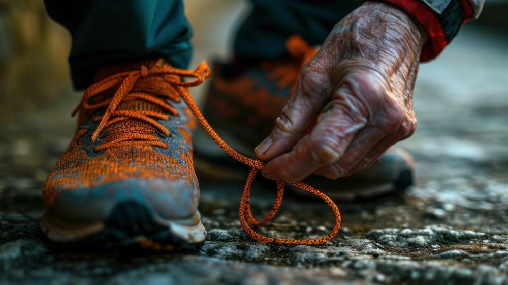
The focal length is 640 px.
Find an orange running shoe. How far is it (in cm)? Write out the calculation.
Pixel: (257, 116)
Edges: (208, 92), (405, 188)
Span in the image = √((405 − 208)² + (188 − 92)²) = 219 px
Actual span ≈ 23.7 cm
Depth = focal length × actual span ÷ span in the image = 640 × 23.7 ÷ 219 = 69.3 cm
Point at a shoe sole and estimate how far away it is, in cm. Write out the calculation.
Pixel: (128, 229)
Edges: (41, 228), (204, 231)
Span in the image = √((204 − 41)² + (231 − 228)²) = 163 px
Actual span ≈ 10.2 cm
Depth = focal length × actual span ÷ span in the image = 640 × 10.2 ÷ 163 = 40.0 cm
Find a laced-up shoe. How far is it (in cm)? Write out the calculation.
Pixel: (129, 163)
Edges: (107, 243), (153, 61)
Span in the image = √((153 − 107)² + (243 − 61)²) = 188 px
Actual span ≈ 12.6 cm
Depth = focal length × actual span ÷ span in the image = 640 × 12.6 ÷ 188 = 42.9 cm
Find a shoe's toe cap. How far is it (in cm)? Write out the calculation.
Pixel: (124, 192)
Edges: (49, 207), (198, 194)
Span in the image = √((198 − 49)² + (207 − 194)²) = 150 px
Actual span ≈ 9.5 cm
Depth = focal length × actual span ÷ span in the image = 640 × 9.5 ÷ 150 = 40.5 cm
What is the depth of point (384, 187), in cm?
60.5
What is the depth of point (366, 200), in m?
0.606
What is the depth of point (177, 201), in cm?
41.3
